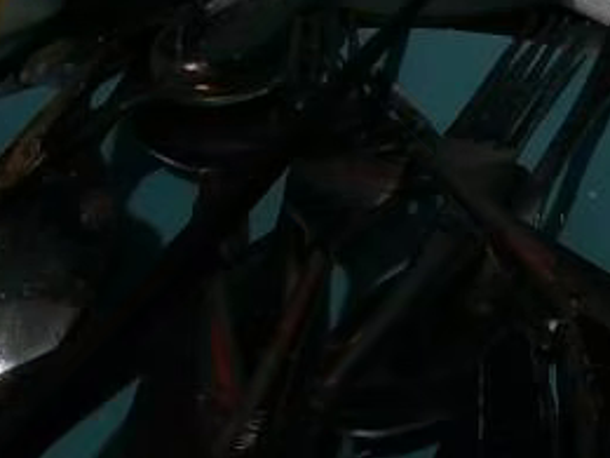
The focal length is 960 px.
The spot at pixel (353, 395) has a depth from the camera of 0.15 metres.
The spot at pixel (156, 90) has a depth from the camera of 0.27 metres.
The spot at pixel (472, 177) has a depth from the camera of 0.21 metres.
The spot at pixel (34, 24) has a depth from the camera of 0.36 metres.
